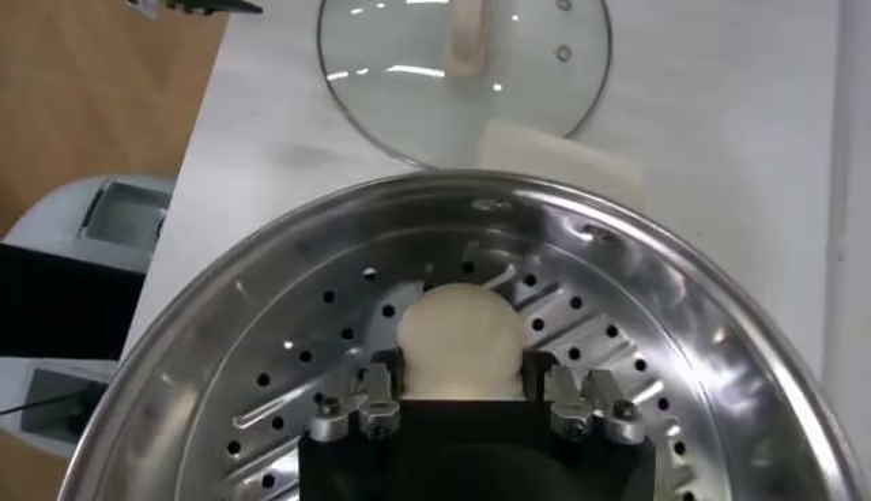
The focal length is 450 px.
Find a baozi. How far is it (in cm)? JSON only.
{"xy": [463, 343], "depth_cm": 21.7}
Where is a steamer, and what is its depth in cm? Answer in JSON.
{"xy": [681, 327], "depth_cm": 20.5}
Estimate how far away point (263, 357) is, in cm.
22.6
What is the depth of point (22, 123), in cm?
124.3
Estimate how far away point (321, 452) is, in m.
0.14
